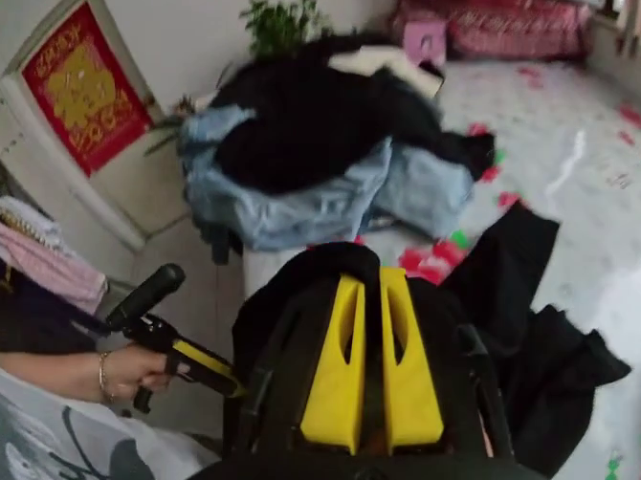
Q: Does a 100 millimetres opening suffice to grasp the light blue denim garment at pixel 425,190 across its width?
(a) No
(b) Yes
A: a
